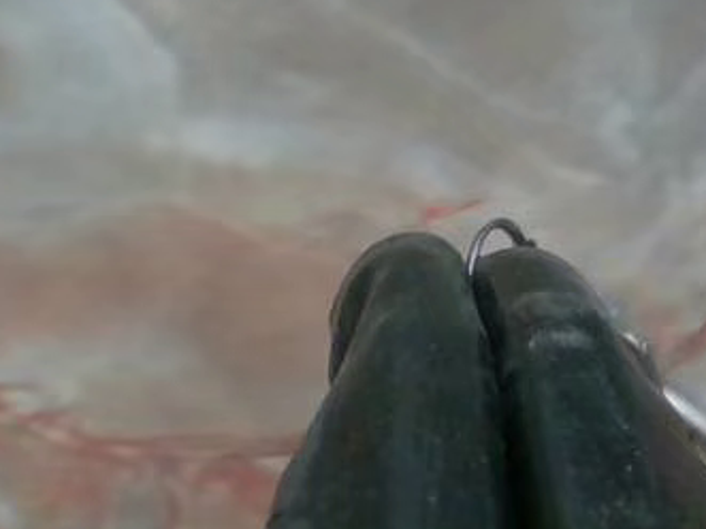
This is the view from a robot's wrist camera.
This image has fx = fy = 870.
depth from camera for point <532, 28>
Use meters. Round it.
0.19 m

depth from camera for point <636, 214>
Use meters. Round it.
0.23 m

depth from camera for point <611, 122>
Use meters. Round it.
0.21 m

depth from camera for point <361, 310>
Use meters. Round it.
0.08 m

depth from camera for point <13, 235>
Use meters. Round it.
0.19 m

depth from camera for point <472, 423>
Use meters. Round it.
0.06 m

